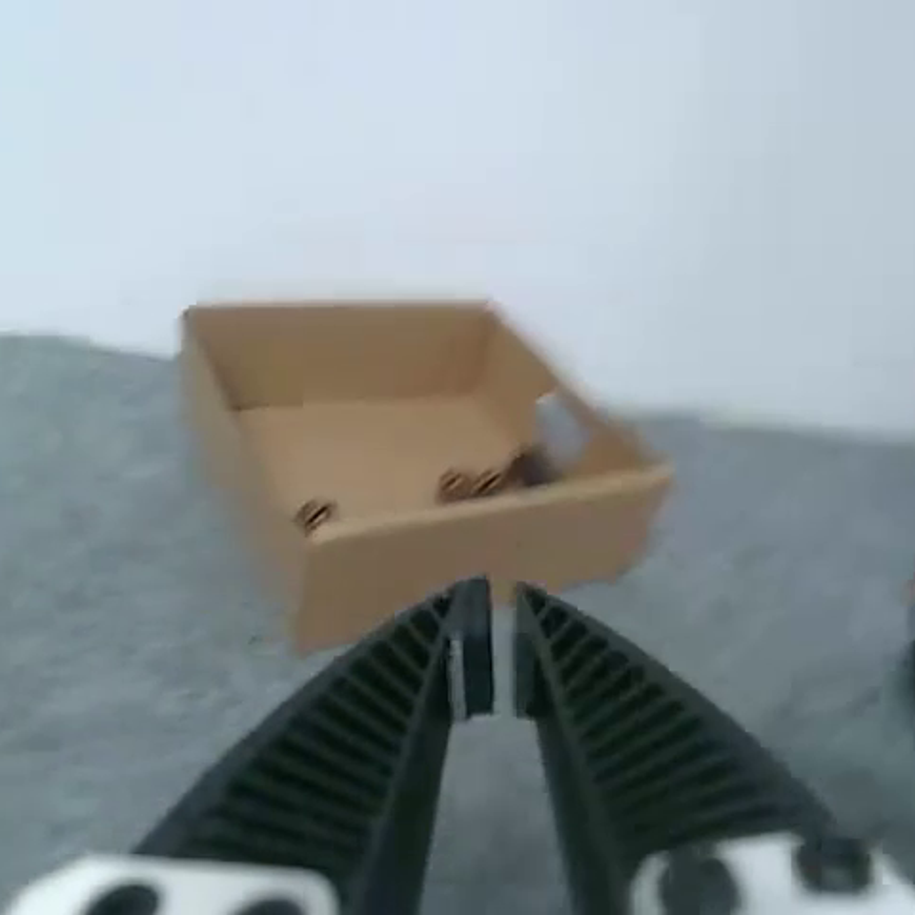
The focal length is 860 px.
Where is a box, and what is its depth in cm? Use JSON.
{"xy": [345, 405], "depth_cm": 51.9}
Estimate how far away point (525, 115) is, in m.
0.49
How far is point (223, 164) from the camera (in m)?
0.47
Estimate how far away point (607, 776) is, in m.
0.09
